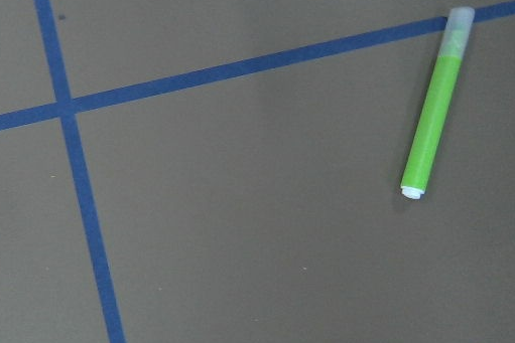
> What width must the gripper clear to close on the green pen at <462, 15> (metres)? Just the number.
0.016
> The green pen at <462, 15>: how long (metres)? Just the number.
0.135
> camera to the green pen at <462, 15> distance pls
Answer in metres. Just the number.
0.318
